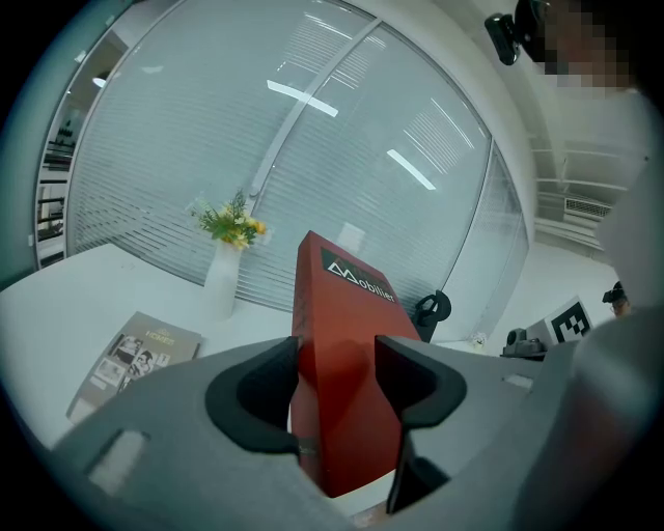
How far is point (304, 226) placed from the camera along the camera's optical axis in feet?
1.752

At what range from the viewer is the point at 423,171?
59.4cm

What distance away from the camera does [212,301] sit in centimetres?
35.1

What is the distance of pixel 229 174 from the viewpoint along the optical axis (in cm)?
40.6

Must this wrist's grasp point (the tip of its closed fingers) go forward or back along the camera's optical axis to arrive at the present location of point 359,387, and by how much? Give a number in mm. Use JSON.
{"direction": "back", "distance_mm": 32}

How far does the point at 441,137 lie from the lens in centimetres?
56.3

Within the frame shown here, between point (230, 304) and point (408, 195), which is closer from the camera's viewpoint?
point (230, 304)

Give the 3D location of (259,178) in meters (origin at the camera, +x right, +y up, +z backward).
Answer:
(-0.231, 0.264, -0.431)

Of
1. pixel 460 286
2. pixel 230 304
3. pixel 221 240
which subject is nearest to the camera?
pixel 221 240

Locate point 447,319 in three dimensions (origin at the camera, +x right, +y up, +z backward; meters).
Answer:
(0.871, -0.438, -1.001)

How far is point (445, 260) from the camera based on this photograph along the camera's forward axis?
79.7 cm

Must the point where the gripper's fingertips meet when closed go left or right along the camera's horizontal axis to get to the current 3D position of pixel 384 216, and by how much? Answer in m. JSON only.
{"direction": "right", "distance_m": 0.200}

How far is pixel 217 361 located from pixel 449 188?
0.992m

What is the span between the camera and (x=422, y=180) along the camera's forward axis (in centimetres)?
60.6

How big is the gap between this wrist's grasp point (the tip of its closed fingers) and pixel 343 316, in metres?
0.014

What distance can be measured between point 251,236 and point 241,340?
0.928ft

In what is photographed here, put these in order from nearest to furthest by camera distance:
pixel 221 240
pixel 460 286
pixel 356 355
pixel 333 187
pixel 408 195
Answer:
pixel 356 355
pixel 221 240
pixel 333 187
pixel 408 195
pixel 460 286

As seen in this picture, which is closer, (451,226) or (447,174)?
(447,174)

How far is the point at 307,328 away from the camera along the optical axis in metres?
0.098

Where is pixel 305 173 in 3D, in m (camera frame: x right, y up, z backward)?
(-0.093, 0.299, -0.478)

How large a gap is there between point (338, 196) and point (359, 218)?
0.115 metres

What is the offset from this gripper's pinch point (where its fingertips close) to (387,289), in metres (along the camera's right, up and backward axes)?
(0.052, 0.023, -0.056)

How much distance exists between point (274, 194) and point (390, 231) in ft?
1.561

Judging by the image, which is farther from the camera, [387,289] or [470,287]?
[470,287]

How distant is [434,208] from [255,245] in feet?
2.637

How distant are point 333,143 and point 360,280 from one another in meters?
0.540

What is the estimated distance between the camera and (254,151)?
406 mm
